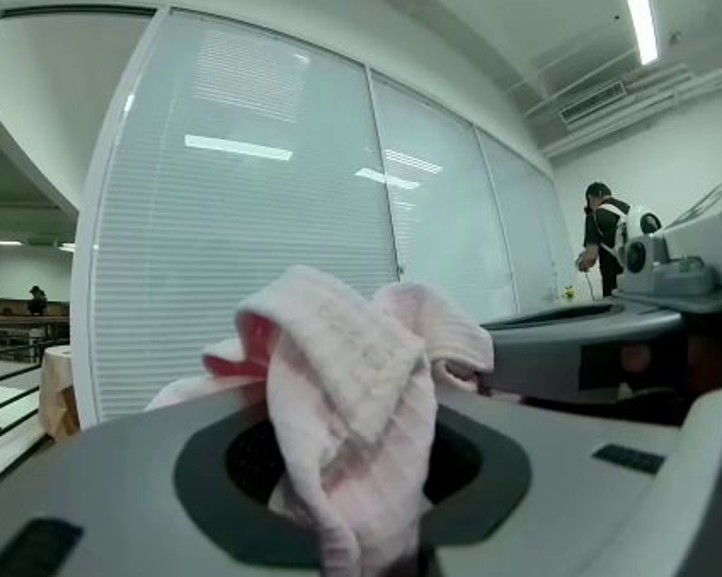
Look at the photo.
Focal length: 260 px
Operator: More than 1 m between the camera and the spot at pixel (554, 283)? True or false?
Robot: true
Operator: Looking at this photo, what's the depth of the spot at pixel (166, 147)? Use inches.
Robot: 23.9 in
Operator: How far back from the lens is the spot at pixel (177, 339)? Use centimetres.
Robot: 61.4 cm
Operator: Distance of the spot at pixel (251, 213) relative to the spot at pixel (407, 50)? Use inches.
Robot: 73.5 in
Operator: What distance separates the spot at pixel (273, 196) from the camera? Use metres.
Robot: 0.807 m
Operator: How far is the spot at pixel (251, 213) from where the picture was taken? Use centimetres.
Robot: 76.0 cm
